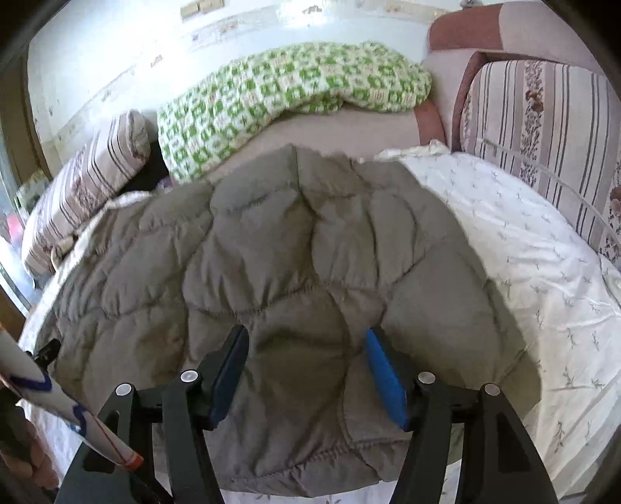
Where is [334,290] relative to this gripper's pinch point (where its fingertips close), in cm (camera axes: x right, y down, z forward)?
(1.5, -2.2, 1.0)

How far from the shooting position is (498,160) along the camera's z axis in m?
0.388

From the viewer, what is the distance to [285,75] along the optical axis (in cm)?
40.0

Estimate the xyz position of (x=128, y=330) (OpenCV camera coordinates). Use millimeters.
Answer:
(-121, 43, 124)

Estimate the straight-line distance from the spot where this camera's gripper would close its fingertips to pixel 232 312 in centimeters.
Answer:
4.5

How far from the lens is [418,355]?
0.104 meters

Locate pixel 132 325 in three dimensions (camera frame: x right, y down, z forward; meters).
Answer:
(-0.118, 0.040, 0.126)

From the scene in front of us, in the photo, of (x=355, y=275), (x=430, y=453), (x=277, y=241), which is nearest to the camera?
(x=430, y=453)

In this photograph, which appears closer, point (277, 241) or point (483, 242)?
point (277, 241)

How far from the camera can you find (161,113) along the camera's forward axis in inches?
20.17

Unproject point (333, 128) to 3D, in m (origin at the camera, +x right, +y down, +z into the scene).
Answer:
(0.066, -0.342, 0.515)

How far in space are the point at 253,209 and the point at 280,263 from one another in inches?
3.02

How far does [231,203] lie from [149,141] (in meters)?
0.697

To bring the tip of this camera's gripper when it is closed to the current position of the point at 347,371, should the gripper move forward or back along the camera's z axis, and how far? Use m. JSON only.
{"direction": "back", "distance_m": 0.020}

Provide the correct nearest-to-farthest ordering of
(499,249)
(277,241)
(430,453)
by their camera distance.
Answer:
1. (430,453)
2. (277,241)
3. (499,249)

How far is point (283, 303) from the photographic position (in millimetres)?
132

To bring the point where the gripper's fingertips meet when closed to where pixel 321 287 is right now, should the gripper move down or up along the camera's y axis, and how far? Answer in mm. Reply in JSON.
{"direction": "up", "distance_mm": 24}

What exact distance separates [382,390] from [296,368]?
1.72 inches

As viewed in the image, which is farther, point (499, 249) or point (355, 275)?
point (499, 249)

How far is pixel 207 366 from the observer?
0.078m

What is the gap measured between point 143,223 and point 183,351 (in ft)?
0.612

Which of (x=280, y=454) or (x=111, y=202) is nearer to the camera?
(x=280, y=454)

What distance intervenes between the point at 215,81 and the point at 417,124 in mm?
545

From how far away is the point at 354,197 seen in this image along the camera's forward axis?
21.1 centimetres

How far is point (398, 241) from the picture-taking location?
0.158m

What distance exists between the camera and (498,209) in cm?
29.2

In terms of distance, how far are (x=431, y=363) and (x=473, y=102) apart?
2.284ft
